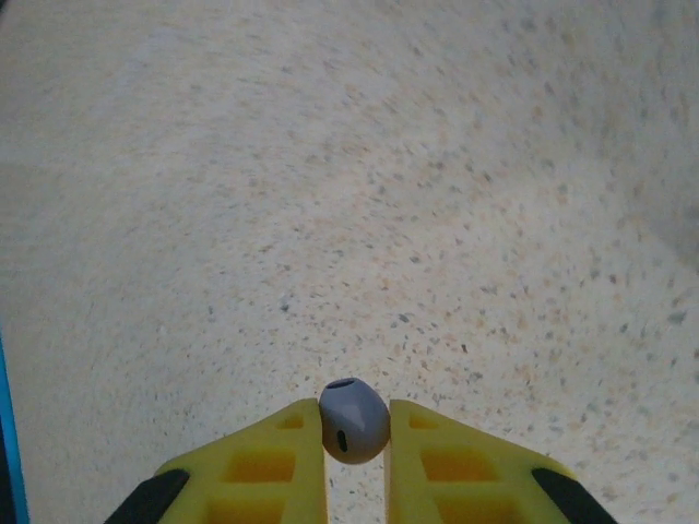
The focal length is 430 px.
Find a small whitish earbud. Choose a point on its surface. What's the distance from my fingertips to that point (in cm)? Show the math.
Where the fingertips would meet: at (357, 425), depth: about 9.3 cm
Small whitish earbud: at (355, 417), depth: about 8.1 cm
Ahead = object depth - fingertip depth = 8.1 - 9.3 = -1.2 cm
Right of the fingertips: about -0.1 cm
Down from the fingertips: about -0.6 cm
Straight-line distance = sqrt(ahead^2 + right^2 + down^2) = sqrt((-1.2)^2 + (-0.1)^2 + (-0.6)^2) = 1.3 cm
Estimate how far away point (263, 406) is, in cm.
24.4
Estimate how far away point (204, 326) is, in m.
0.272
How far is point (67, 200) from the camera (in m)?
0.385
